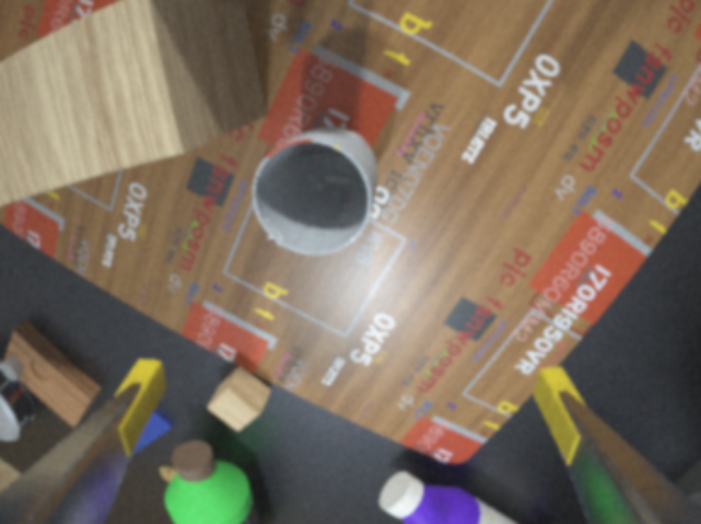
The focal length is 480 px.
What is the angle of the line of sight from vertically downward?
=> 26 degrees
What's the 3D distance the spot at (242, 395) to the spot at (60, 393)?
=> 17.9 cm
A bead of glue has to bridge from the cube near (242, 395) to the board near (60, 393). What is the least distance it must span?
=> 11.7 cm
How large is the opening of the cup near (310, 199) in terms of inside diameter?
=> 4.4 cm
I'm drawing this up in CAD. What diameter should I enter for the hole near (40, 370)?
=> 2.2 cm
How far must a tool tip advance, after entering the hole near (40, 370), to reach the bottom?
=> 0.3 cm
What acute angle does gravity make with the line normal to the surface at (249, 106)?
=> 90 degrees
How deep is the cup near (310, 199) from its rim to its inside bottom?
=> 6.3 cm
